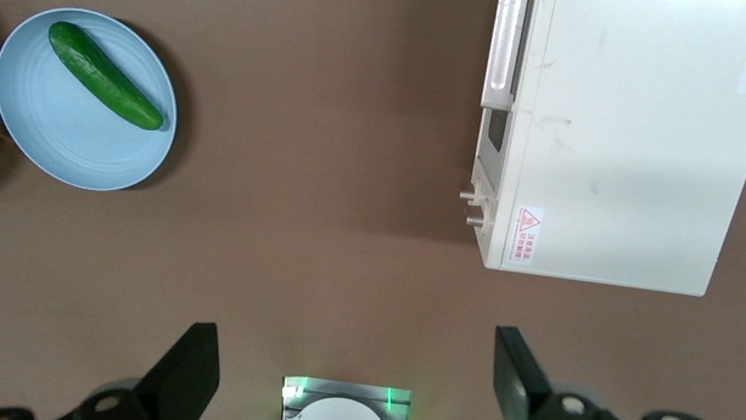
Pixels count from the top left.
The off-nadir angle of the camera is 22°.
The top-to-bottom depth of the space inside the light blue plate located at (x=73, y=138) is 2.0 cm.
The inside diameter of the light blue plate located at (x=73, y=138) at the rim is 20.9 cm.
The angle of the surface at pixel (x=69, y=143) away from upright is 82°.
